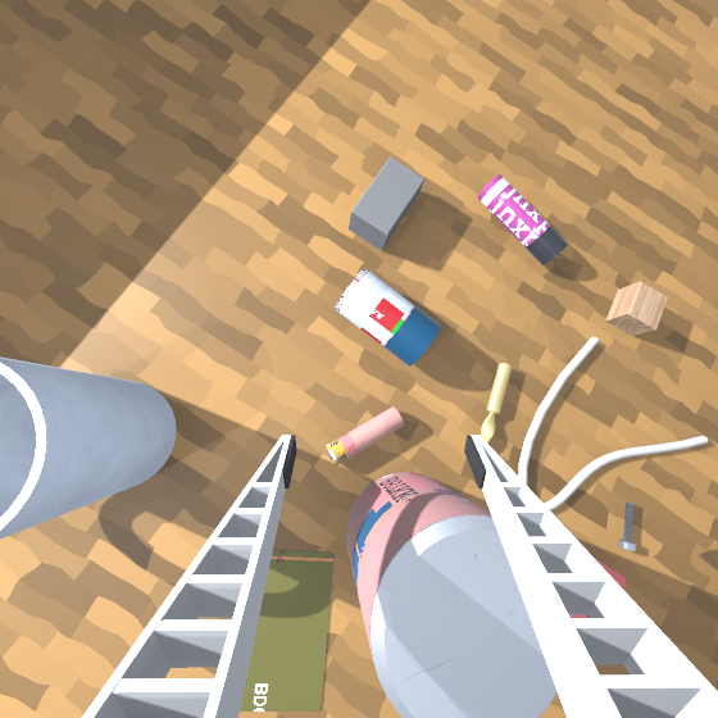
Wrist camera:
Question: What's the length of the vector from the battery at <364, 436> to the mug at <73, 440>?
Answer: 14.2 cm

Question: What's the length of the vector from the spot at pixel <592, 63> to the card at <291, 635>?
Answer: 48.7 cm

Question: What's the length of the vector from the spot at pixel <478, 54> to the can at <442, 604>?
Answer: 37.9 cm

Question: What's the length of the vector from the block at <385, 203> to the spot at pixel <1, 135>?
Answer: 25.8 cm

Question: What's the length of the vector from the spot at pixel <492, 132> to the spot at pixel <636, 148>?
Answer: 12.5 cm

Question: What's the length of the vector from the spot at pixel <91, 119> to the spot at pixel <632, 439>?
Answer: 44.0 cm

